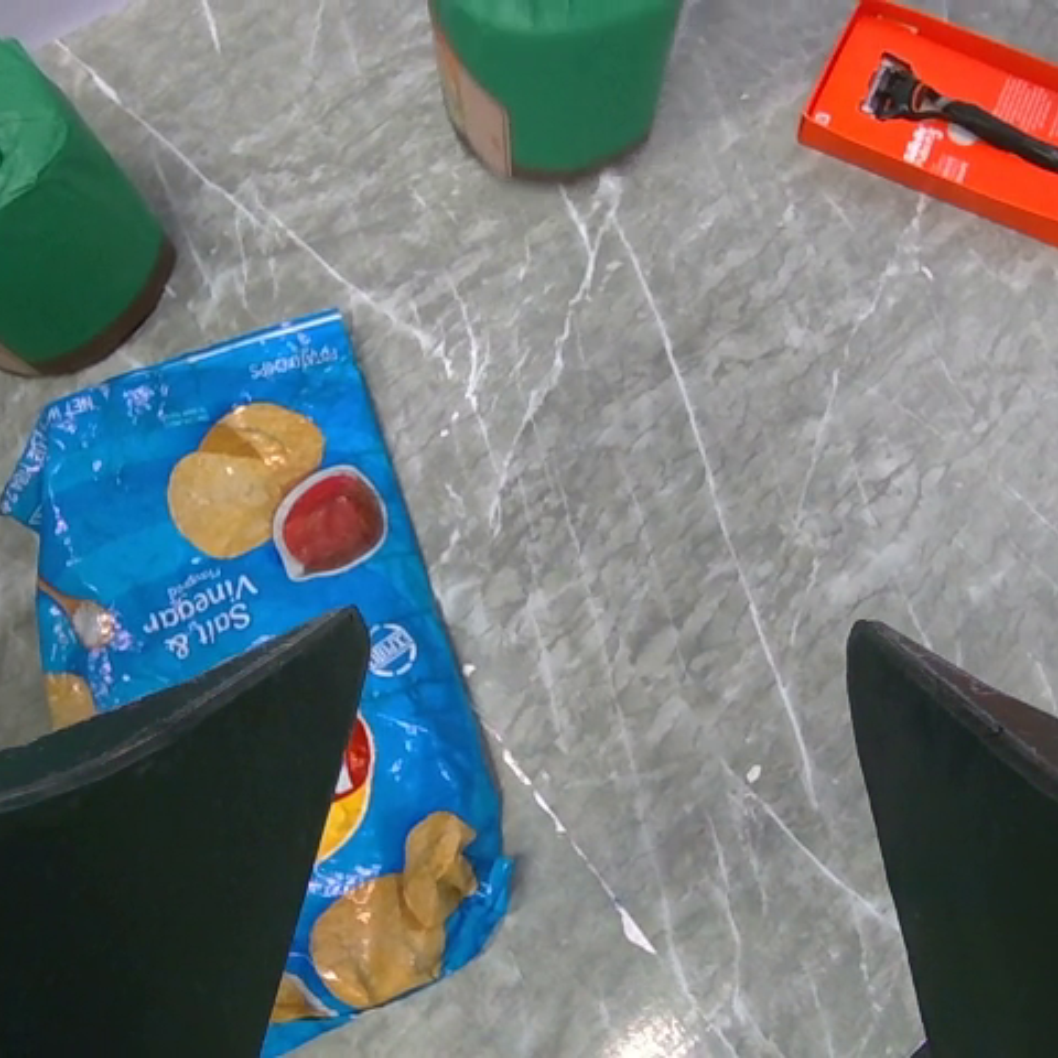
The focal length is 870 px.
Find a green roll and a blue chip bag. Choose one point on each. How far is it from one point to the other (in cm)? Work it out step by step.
Green roll: at (54, 258), depth ≈ 37.9 cm
Blue chip bag: at (210, 497), depth ≈ 40.5 cm
Gap across the image ≈ 12.0 cm
Depth gap = 40.5 - 37.9 = 2.6 cm
Total distance = sqrt(gap across the image^2 + depth gap^2) = sqrt(12.0^2 + 2.6^2) = 12.3 cm
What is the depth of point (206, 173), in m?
0.48
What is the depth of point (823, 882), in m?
0.39
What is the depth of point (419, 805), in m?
0.36
